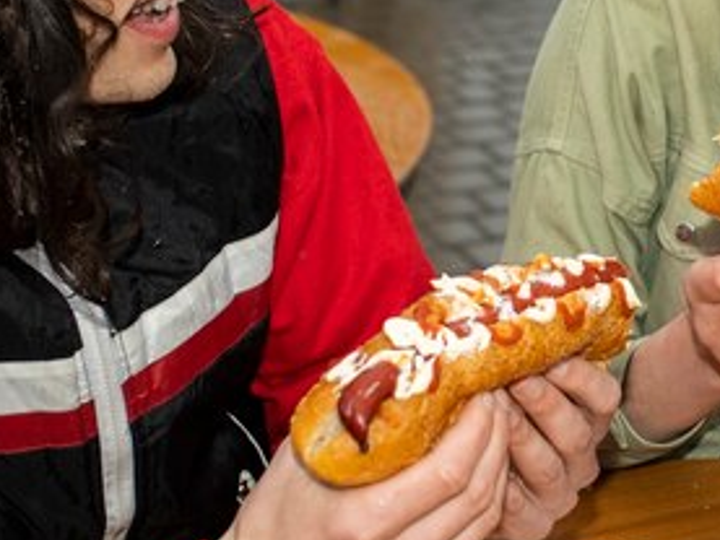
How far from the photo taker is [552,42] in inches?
109

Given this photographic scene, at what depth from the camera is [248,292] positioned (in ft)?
7.54

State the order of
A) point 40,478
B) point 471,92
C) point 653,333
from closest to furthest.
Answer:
1. point 40,478
2. point 653,333
3. point 471,92

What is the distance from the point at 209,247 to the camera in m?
2.24

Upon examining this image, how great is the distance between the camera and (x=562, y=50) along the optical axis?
274 cm

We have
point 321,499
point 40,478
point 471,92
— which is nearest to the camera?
point 321,499

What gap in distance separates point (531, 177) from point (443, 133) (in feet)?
13.5

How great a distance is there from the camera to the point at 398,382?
1885mm

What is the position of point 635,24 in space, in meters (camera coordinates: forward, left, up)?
(2.72, -0.37, 0.33)

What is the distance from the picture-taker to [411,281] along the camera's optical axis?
2528 millimetres

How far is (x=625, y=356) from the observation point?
2520 millimetres

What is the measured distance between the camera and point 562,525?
2.35 m

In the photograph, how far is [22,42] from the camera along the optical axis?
1.95 metres

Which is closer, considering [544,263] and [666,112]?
[544,263]

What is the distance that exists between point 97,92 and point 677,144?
982 mm

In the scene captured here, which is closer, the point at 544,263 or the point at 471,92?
the point at 544,263

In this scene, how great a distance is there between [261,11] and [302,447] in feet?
2.42

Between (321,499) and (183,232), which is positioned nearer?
(321,499)

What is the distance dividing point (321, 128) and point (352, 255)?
0.16 metres

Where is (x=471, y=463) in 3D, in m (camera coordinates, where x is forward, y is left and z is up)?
(1.84, -0.10, -0.17)

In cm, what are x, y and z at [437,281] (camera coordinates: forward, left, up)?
(217, -8, -1)

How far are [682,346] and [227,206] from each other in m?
0.56

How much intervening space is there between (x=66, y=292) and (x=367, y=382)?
38 centimetres
